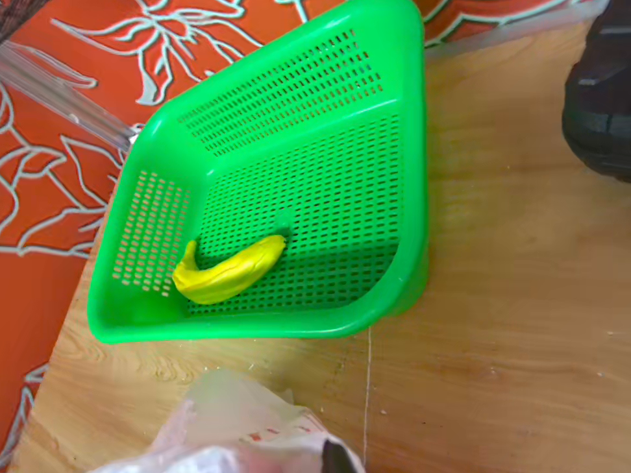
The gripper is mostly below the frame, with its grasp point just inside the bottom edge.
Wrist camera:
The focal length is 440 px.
how much do we shift the wrist sideways to center the fingers on the banana
Answer in centimetres.
left by 6.6 centimetres
In the left-right direction, how far is the green basket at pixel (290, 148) from the fingers in centimetres?
right by 1.0 centimetres
